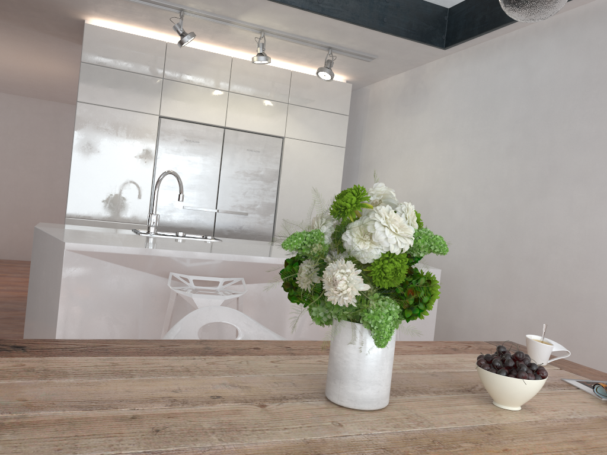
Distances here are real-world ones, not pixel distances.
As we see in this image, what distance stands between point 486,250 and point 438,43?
1.62 metres

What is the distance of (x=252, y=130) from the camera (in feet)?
15.4

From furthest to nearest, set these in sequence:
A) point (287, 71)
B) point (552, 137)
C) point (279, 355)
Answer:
point (287, 71), point (552, 137), point (279, 355)

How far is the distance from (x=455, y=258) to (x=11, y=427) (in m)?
3.46

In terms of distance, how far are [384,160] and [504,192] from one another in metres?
1.58

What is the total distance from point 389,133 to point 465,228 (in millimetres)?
1415

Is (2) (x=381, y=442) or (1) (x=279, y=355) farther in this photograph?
(1) (x=279, y=355)

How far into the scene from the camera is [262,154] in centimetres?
477

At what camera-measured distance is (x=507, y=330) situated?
336cm

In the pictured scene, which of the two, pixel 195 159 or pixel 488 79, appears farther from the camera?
pixel 195 159

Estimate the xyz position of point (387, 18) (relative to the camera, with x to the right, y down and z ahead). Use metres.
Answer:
(0.61, -1.51, 3.79)

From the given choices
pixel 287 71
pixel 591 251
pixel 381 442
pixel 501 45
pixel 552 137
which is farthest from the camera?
pixel 287 71

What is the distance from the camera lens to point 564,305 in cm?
300

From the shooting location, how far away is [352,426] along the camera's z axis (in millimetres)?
930

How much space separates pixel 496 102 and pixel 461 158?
473 millimetres

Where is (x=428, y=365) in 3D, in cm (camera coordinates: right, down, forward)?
(34, 37, 141)

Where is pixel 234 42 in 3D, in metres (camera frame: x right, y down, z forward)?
(-0.58, -1.55, 4.41)

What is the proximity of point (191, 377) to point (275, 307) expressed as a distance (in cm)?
181

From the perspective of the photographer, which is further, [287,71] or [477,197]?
[287,71]

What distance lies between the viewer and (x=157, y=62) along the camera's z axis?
435 cm

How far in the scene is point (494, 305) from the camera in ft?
11.4

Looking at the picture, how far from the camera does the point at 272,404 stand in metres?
1.00

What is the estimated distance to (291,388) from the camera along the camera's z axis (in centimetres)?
111
